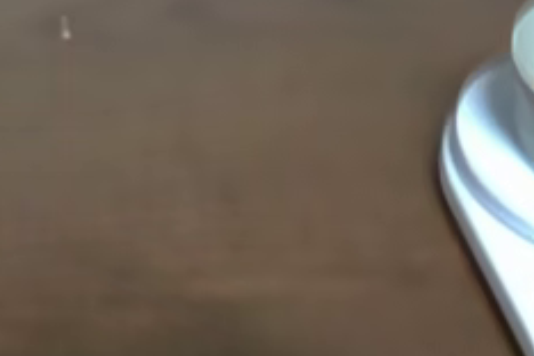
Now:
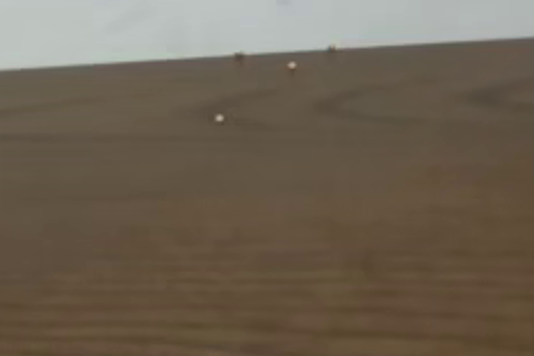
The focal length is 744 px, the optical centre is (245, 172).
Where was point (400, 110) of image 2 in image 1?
[256, 13]
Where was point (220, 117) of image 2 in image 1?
[67, 32]
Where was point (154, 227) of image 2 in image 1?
[3, 168]
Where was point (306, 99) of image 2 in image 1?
[159, 3]
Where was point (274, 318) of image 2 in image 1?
[135, 263]
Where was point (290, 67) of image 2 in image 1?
out of view
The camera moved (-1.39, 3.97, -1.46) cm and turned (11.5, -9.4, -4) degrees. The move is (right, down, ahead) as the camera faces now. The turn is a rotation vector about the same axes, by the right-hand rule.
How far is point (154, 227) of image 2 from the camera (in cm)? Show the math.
In image 1: (3, 168)
Lens distortion: small
Without the rotation = (3, 168) rotated by (-11.5, 9.4, 4) degrees = (125, 304)
Shift in y = 304 - 227 = 77 px
Pixels from centre = 304 - 172 = 132 px
Depth = (focal length * move down - pixels from centre * move ahead) / shift = (744 * 3.97 - 132 * (-1.46)) / 77 = (2953.68 - (-192.72)) / 77 = 3146.4 / 77 = 40.9 cm
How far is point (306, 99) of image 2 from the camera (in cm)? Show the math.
In image 1: (159, 3)
Lens distortion: small
Without the rotation = (159, 3) rotated by (-11.5, 9.4, 4) degrees = (289, 155)
Shift in y = 155 - 99 = 56 px
Pixels from centre = 155 - 172 = -17 px
Depth = (focal length * move down - pixels from centre * move ahead) / shift = (744 * 3.97 - (-17) * (-1.46)) / 56 = (2953.68 - 24.82) / 56 = 2928.86 / 56 = 52.3 cm
